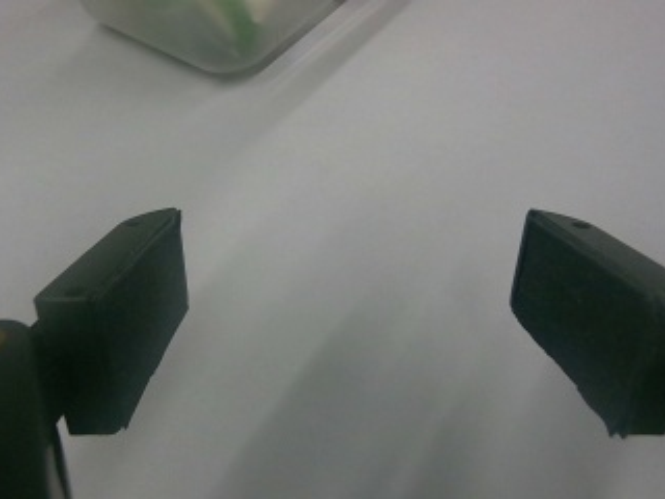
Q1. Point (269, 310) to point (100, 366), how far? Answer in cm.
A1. roughly 7.2 centimeters

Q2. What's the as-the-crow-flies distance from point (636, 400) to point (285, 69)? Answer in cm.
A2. The distance is about 18.9 centimeters.

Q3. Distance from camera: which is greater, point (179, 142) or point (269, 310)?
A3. Point (179, 142) is further away.

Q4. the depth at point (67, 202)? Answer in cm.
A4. About 17.8 centimeters.

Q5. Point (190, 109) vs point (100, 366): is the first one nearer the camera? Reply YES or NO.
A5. NO

